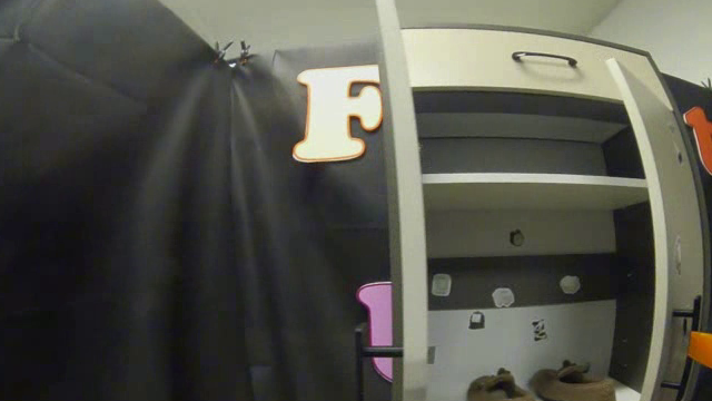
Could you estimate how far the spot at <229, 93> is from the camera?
89.7cm

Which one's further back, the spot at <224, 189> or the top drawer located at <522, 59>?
the spot at <224, 189>

